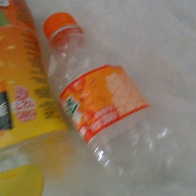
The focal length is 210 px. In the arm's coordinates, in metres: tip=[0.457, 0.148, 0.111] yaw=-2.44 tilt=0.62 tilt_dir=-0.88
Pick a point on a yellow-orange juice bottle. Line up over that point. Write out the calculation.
Yellow-orange juice bottle: pixel (0, 75)
Going straight down, the gripper lands at: (126, 152)
Gap right in the image ≈ -0.087 m
Gap up in the image ≈ 0.059 m
Image right, in the arm's axes = (cos(yaw), sin(yaw)) = (cos(-2.44), sin(-2.44)) = (-0.764, -0.645)
Image up, in the arm's axes = (-sin(yaw), cos(yaw)) = (0.645, -0.764)
Move = gap right × image right + gap up × image up = -0.087 × (-0.764, -0.645) + 0.059 × (0.645, -0.764) = (0.105, 0.011) m
Target = tip + move = (0.457, 0.148) + (0.105, 0.011) = (0.562, 0.159) m
Distance to move = √(0.105² + 0.011²) = 0.106 m
Lined up already (within 0.02 m)? 0.106 ≥ 0.02, so no
